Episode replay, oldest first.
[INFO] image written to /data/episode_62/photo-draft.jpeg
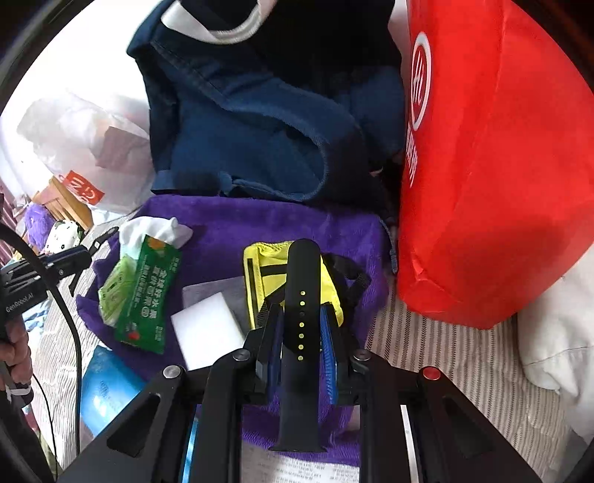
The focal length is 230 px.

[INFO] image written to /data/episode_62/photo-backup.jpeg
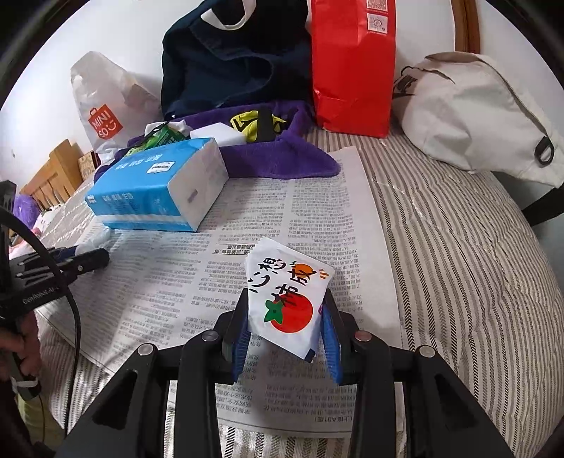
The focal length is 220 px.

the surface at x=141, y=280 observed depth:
14.8 cm
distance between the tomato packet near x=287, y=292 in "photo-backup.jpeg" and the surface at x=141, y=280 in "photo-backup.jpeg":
12.7 cm
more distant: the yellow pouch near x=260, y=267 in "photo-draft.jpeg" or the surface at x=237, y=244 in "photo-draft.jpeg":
the surface at x=237, y=244 in "photo-draft.jpeg"
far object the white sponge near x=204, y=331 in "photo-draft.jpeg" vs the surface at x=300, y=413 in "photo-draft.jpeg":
the white sponge near x=204, y=331 in "photo-draft.jpeg"
